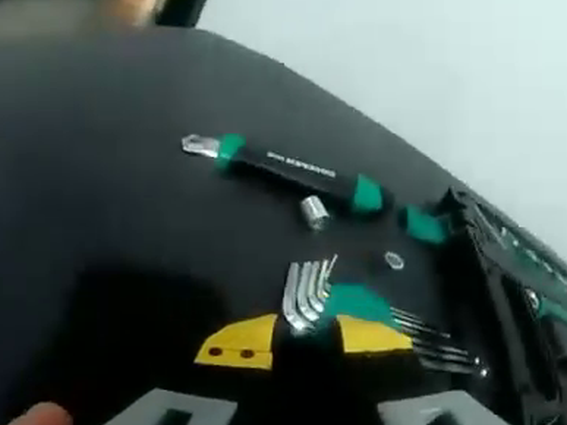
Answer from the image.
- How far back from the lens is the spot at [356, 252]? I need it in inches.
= 7.4
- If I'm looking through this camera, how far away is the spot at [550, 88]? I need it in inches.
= 14.0
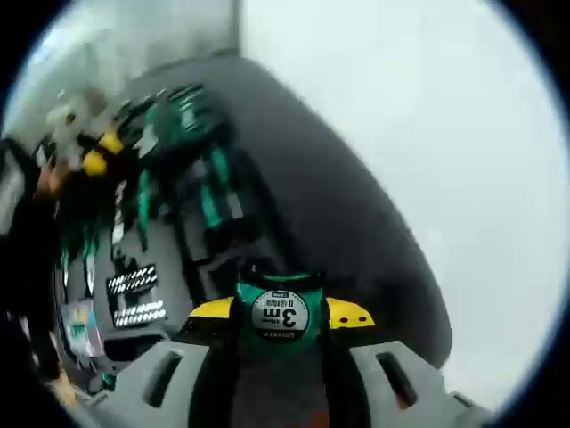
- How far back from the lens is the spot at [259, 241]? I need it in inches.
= 7.3
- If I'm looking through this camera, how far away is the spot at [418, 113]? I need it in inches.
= 6.6
